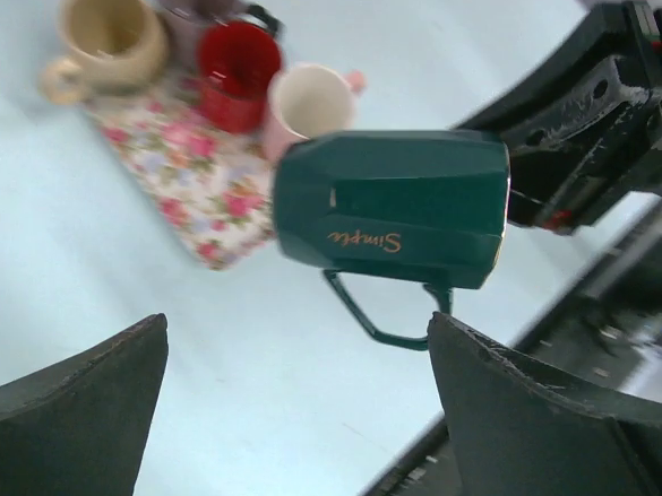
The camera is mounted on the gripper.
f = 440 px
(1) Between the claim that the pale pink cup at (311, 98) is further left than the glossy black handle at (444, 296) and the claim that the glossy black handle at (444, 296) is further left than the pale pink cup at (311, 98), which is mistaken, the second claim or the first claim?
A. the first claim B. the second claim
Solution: B
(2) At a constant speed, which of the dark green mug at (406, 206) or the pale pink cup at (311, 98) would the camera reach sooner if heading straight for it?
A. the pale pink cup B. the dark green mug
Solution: B
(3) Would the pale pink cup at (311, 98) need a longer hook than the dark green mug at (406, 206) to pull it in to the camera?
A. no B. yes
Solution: B
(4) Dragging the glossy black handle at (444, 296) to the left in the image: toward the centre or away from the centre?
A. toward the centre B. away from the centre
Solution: A
